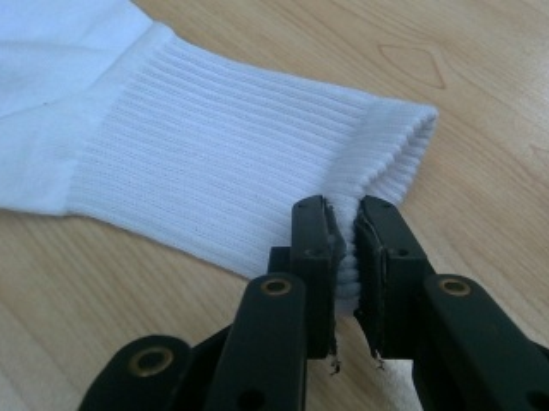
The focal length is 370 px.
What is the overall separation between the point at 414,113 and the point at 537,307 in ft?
0.223

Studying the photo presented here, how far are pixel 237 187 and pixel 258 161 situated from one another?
0.033ft

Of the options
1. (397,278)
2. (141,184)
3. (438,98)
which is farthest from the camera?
(438,98)

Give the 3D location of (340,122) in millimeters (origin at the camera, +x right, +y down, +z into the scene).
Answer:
(19, -24, 107)

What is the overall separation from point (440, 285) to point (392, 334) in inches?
0.57

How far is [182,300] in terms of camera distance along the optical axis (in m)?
0.111

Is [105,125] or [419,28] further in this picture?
[419,28]

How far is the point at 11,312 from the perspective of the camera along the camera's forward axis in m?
0.113

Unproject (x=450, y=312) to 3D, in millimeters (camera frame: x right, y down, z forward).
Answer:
(30, 18, 61)

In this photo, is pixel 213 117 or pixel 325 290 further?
pixel 213 117

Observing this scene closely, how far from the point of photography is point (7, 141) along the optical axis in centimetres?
11.2

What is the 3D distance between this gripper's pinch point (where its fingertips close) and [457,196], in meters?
0.042

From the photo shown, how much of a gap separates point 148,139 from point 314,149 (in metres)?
0.050

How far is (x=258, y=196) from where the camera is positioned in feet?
0.328

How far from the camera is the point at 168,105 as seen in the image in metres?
0.121

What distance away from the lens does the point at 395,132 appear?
0.307 feet

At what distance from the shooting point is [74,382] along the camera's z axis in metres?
0.104

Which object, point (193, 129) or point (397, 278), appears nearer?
point (397, 278)

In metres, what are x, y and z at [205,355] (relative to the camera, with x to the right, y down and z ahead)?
(-0.011, 0.024, 0.061)

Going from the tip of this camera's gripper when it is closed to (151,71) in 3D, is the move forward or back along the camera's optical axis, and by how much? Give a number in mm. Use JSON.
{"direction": "forward", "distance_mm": 19}

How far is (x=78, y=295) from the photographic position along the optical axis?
11.3cm

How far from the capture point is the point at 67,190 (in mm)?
112

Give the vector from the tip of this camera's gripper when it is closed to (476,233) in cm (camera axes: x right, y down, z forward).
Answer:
(4.4, 0.3, 0.1)

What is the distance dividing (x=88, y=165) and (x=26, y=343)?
0.052 m

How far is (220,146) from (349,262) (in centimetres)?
5.1

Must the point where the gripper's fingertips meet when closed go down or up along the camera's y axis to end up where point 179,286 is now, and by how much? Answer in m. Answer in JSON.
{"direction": "down", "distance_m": 0.018}

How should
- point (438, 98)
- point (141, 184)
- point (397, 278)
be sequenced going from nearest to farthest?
1. point (397, 278)
2. point (141, 184)
3. point (438, 98)
